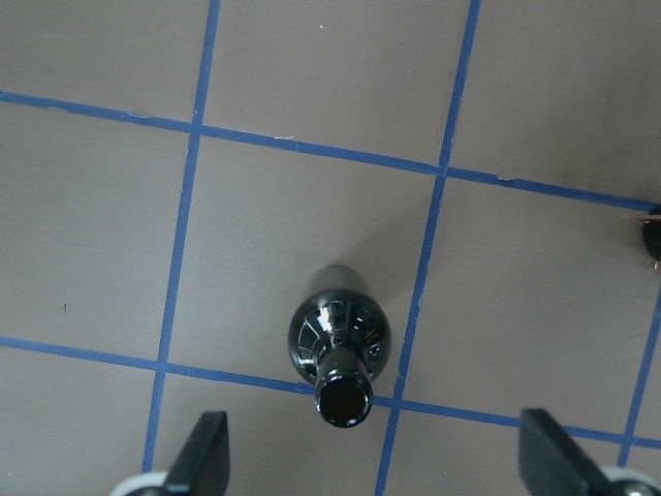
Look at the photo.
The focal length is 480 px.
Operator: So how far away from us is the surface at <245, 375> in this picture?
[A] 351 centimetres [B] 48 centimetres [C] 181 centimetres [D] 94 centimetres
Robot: B
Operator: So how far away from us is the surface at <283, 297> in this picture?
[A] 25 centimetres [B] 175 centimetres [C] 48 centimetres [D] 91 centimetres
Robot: C
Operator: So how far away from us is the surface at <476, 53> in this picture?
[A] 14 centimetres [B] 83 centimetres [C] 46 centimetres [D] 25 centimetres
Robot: C
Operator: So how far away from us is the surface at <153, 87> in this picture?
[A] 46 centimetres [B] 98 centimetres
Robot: A
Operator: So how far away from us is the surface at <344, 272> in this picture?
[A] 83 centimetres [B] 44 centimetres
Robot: B
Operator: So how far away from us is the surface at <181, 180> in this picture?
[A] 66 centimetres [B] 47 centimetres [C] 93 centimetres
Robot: B
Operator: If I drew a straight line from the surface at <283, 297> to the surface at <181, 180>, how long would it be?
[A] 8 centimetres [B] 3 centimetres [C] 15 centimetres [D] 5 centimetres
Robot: C
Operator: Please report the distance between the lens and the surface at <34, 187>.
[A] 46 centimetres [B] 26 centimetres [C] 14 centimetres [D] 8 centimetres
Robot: A
